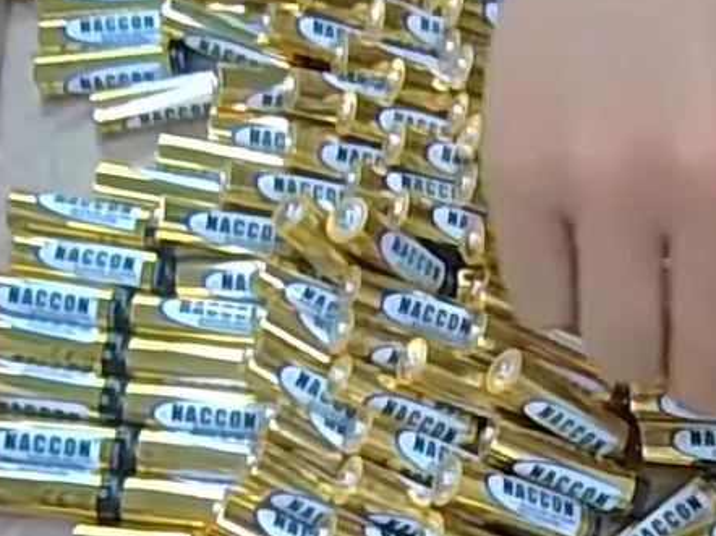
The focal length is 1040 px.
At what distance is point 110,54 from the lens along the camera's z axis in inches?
14.06

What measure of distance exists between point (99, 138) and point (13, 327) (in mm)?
75

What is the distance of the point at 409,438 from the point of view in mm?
275

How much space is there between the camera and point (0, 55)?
0.373 m

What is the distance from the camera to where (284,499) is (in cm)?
27.3

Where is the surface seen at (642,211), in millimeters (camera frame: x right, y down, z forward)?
(62, -12, 226)

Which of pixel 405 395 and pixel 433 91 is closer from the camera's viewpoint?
pixel 405 395

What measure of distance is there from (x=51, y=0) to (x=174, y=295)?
118 mm

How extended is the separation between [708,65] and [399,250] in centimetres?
10.7

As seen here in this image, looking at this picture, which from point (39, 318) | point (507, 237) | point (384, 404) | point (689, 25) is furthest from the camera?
point (39, 318)

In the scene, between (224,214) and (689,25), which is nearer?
(689,25)

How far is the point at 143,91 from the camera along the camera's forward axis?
0.351 m

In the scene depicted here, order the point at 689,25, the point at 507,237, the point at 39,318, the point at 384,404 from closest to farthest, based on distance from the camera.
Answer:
the point at 689,25 < the point at 507,237 < the point at 384,404 < the point at 39,318

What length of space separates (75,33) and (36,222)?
0.236 feet

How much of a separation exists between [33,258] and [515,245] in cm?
15.6

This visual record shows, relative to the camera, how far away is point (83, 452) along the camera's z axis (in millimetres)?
292

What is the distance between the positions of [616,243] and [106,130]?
188 millimetres

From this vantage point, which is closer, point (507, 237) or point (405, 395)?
point (507, 237)

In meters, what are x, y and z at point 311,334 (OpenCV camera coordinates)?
(-0.013, 0.019, 0.296)

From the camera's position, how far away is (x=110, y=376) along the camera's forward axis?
0.999 ft

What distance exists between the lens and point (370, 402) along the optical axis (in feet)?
0.916

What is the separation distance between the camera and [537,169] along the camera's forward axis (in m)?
0.233

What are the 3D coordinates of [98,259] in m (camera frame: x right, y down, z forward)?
(-0.078, -0.002, 0.320)
